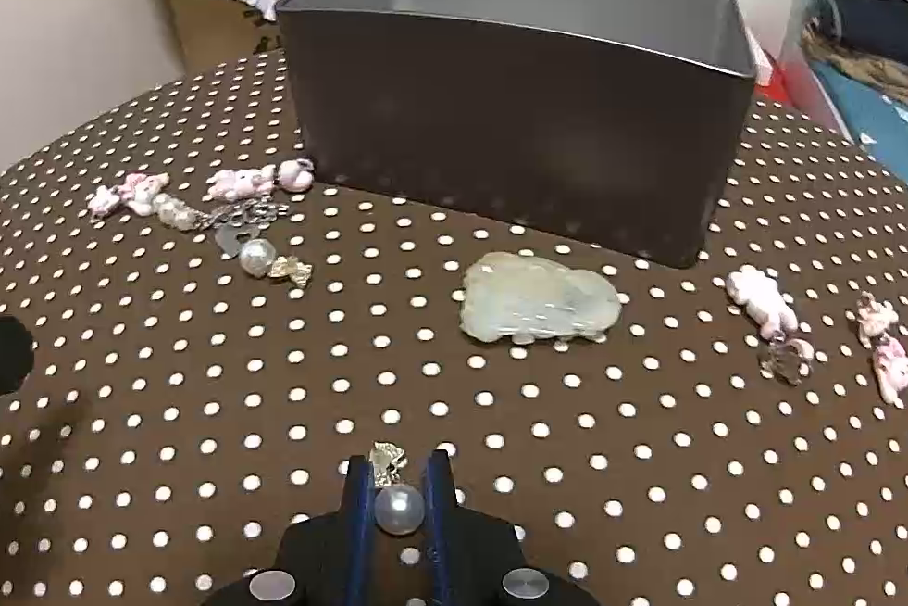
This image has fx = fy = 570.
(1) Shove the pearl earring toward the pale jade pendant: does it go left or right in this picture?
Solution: Right
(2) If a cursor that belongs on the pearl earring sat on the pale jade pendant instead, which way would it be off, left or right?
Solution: Right
